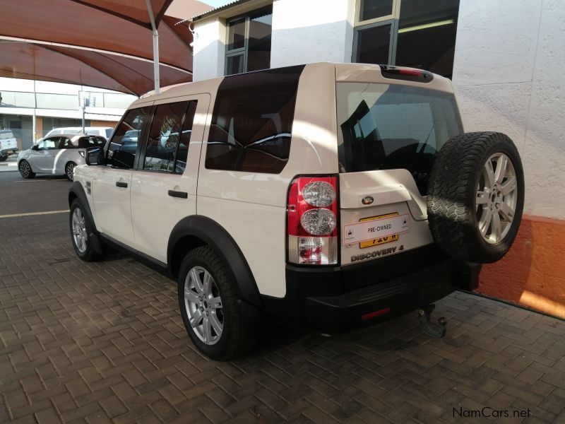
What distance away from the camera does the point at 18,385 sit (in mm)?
2633

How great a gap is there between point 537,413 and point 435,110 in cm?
197

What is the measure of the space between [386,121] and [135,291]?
9.83ft

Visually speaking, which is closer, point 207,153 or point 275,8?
point 207,153

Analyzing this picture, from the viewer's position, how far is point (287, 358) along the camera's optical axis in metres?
3.02

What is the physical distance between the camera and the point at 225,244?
2629 millimetres

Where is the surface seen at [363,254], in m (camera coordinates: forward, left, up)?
(2.36, -0.45, -0.24)

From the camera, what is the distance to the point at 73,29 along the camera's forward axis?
10.6 meters

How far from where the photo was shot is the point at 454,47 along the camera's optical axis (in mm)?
5016

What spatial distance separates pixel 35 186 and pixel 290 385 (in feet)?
41.7

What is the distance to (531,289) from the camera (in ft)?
12.8

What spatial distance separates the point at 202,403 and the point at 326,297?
100cm

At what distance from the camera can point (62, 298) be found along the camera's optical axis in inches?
158

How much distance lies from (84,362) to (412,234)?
92.3 inches

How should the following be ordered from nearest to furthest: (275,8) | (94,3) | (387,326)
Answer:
1. (387,326)
2. (275,8)
3. (94,3)

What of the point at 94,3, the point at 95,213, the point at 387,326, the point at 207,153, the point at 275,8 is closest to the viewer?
the point at 207,153

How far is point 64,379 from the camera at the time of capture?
2.70 metres

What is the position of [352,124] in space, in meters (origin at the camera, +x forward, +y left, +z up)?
(2.37, -0.39, 0.49)

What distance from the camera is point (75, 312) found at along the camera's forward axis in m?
3.70

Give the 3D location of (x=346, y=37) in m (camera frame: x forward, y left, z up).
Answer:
(6.10, -0.92, 2.51)

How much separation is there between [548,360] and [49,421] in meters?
3.26

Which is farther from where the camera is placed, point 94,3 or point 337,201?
point 94,3

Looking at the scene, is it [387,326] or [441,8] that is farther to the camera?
[441,8]
